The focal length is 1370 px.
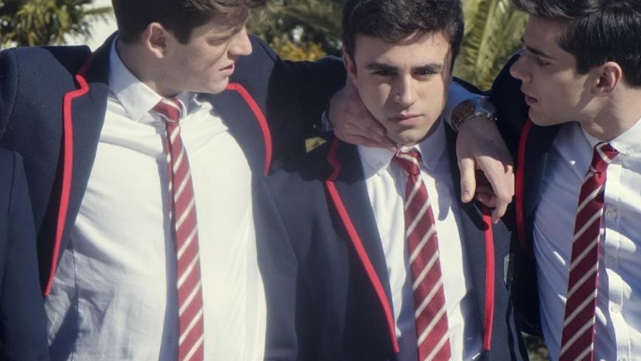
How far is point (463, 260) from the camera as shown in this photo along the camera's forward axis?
3467 mm

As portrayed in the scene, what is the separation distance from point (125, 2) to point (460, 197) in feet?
3.19

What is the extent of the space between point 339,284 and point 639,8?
39.6 inches

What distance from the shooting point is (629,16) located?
3418 millimetres

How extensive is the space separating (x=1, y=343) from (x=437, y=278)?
1.06 meters

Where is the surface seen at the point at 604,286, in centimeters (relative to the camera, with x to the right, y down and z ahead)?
(71, 26, 345)

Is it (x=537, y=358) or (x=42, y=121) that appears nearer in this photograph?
(x=42, y=121)

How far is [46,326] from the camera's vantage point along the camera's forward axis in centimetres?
319

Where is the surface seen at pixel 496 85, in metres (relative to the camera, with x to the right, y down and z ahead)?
(0.49, -0.26, 3.87)

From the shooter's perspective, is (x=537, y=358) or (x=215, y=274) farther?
(x=537, y=358)

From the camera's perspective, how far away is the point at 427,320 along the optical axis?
11.1ft

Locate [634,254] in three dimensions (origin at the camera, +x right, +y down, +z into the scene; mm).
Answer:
(780, 184, 3447)

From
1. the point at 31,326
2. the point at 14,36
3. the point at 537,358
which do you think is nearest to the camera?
the point at 31,326

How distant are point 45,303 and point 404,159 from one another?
0.96 m

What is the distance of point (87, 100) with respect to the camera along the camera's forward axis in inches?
132

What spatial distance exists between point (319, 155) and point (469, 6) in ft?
53.5

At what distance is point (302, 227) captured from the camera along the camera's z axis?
3515 millimetres

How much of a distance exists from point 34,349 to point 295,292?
2.39 feet

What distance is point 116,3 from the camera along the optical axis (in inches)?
137

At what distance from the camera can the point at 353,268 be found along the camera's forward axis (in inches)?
136

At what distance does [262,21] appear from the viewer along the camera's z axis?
3674 mm

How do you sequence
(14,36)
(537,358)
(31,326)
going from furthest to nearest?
1. (14,36)
2. (537,358)
3. (31,326)
